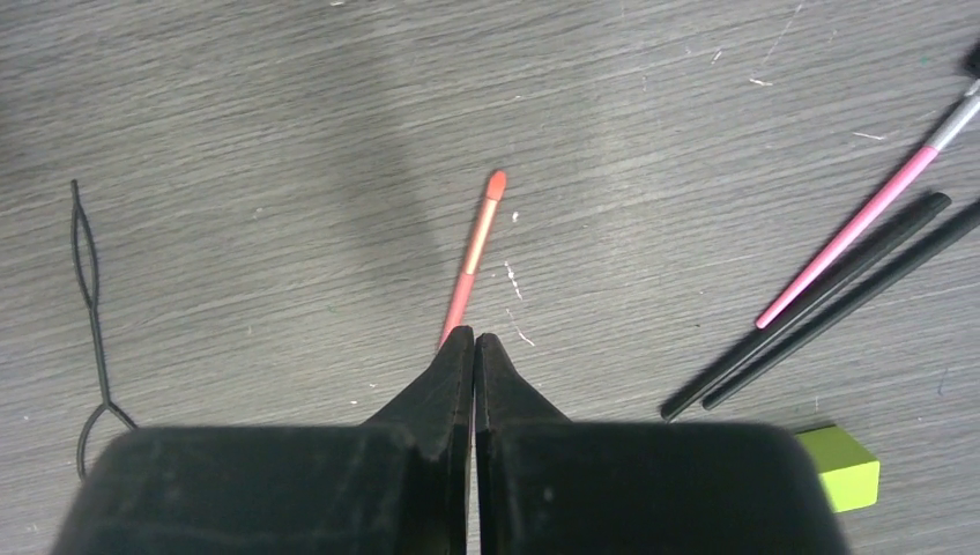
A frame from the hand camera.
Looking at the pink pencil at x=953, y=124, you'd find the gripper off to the left in this shot.
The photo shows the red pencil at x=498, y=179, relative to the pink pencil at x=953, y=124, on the left.
